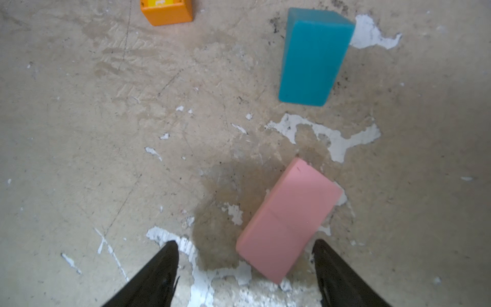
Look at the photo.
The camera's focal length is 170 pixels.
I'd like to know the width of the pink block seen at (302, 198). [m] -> 0.030 m
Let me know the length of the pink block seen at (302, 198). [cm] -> 5.9 cm
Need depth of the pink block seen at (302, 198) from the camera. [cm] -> 9.4 cm
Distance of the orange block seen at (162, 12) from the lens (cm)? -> 10.6 cm
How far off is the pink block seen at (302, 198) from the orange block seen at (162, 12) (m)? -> 0.133 m
